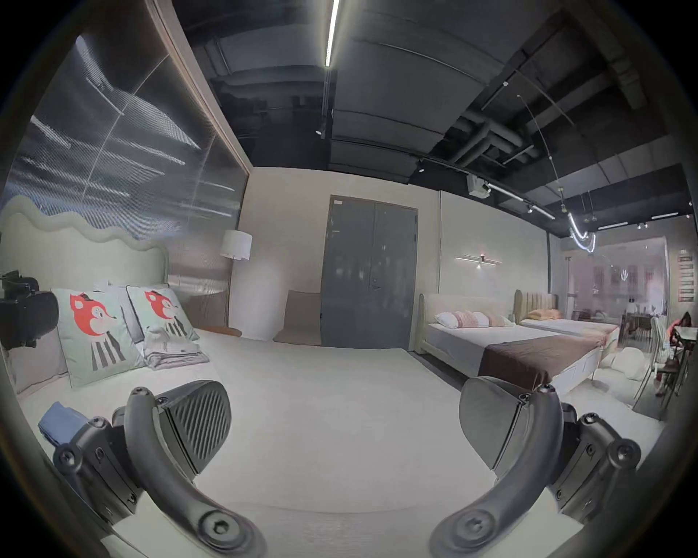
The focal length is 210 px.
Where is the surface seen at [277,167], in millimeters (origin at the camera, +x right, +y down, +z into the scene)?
(-1167, -1838, 2930)

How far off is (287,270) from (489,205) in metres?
4.05

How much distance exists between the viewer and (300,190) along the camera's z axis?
9.739 feet

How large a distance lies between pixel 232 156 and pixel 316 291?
229.9 cm

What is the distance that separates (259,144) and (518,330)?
5157 millimetres

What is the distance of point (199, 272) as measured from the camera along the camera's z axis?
6.278 ft

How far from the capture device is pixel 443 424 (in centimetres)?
53.9

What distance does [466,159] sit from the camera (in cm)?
295.1

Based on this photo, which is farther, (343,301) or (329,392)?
(343,301)

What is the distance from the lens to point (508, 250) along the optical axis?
3.43m

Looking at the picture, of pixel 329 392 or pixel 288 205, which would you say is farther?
pixel 288 205

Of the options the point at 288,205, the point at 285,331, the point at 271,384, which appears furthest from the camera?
the point at 288,205

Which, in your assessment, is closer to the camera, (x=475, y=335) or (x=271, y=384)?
(x=271, y=384)

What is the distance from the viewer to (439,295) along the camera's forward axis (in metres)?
3.04

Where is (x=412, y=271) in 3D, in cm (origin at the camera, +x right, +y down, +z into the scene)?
(100.4, -14.2, 315.9)

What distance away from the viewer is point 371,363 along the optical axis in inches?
44.91

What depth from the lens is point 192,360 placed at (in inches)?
29.66

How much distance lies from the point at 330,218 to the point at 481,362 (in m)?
2.69

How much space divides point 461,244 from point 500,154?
2164 millimetres

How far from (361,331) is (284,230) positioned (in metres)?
1.90

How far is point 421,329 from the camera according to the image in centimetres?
297.6

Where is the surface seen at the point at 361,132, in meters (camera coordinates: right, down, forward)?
(0.146, -1.788, 2.090)

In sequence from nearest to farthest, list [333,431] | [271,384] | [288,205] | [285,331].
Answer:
[333,431], [271,384], [285,331], [288,205]
